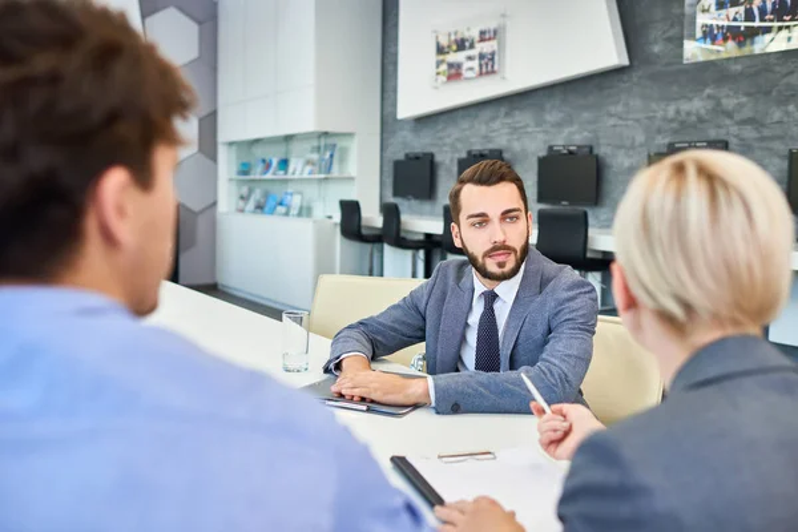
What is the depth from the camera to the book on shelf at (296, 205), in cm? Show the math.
Edges: (298, 192), (294, 216)
Real size across the view ~ 25.6 cm
Size in the image = sqrt((298 - 294)**2 + (216 - 192)**2) = 24 px
Focal length ~ 750 px
Distance = focal length * real size / size in the image = 750 * 25.6 / 24 = 800.0 cm
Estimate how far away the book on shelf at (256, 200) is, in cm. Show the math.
Edges: (260, 188), (251, 213)
Real size across the view ~ 29.7 cm
Size in the image = sqrt((260 - 251)**2 + (213 - 188)**2) = 27 px
Distance = focal length * real size / size in the image = 750 * 29.7 / 27 = 825.0 cm
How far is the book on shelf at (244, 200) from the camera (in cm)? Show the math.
Edges: (247, 185), (238, 212)
Real size across the view ~ 32.9 cm
Size in the image = sqrt((247 - 238)**2 + (212 - 185)**2) = 28 px
Distance = focal length * real size / size in the image = 750 * 32.9 / 28 = 881.2 cm
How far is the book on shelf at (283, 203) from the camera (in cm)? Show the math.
Edges: (286, 191), (280, 215)
Real size across the view ~ 26.6 cm
Size in the image = sqrt((286 - 280)**2 + (215 - 191)**2) = 25 px
Distance = focal length * real size / size in the image = 750 * 26.6 / 25 = 798.0 cm
